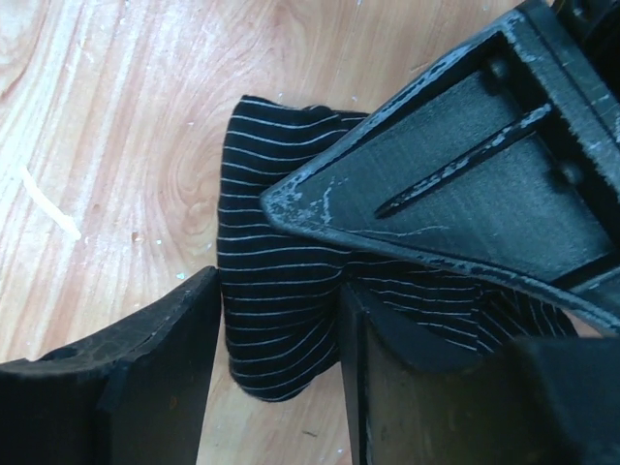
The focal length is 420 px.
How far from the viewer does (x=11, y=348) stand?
0.16m

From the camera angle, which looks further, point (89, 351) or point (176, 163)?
point (176, 163)

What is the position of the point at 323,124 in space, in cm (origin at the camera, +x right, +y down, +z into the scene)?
(0.4, -3.8, 14.5)

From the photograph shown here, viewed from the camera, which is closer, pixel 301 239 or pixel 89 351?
pixel 89 351

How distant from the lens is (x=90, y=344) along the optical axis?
8.4cm

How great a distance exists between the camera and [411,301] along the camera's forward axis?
169mm

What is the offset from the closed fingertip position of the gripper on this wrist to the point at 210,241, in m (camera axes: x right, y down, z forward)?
(-0.028, -0.013, 0.016)

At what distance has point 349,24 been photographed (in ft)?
0.52

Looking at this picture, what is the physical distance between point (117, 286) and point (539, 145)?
0.497ft

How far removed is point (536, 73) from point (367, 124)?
0.135ft

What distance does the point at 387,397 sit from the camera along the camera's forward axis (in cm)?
7.0

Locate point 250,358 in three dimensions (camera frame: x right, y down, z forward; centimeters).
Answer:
(-2.1, 4.5, 14.7)

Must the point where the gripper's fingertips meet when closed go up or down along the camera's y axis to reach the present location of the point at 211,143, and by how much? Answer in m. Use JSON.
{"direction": "up", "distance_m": 0.051}

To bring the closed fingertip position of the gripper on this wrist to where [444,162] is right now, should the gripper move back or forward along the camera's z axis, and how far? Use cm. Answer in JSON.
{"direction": "back", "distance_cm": 3.8}

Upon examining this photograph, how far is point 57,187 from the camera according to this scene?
153 millimetres

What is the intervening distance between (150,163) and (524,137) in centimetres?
12.6

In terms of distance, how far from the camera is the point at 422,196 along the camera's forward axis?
11.4cm

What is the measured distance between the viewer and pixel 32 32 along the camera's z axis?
143 mm

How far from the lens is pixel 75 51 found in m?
0.15

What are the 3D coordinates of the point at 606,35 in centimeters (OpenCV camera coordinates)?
(6.0, -4.0, 8.6)

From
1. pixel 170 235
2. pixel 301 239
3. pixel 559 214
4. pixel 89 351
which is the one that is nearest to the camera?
pixel 89 351

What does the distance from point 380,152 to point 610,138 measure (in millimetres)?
52

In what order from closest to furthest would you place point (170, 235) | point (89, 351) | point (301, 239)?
point (89, 351) → point (301, 239) → point (170, 235)

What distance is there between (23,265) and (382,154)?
0.463 feet

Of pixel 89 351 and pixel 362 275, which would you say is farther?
pixel 362 275

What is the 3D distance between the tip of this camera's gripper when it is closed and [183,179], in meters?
0.05
